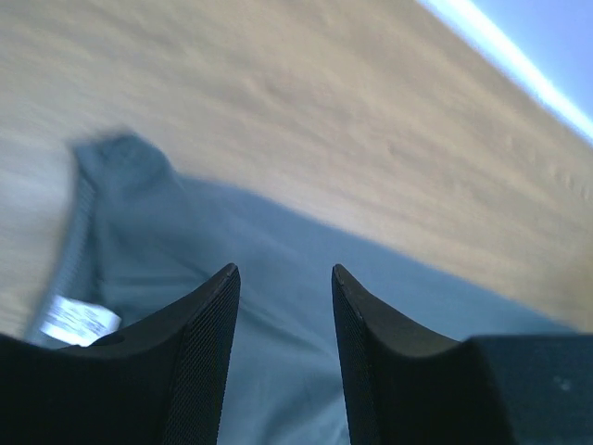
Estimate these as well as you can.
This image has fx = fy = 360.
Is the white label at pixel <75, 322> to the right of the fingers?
no
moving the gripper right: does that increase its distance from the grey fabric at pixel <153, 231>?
yes
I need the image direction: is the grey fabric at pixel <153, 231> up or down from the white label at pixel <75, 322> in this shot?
up
